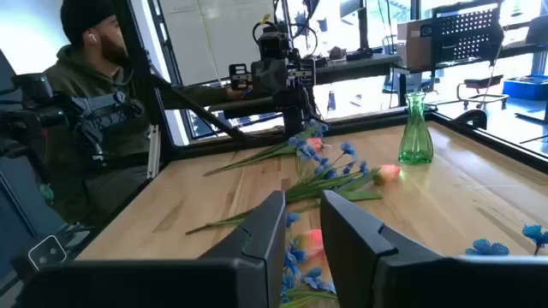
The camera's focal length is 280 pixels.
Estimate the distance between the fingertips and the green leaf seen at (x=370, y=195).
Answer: My estimate: 35.7 centimeters.
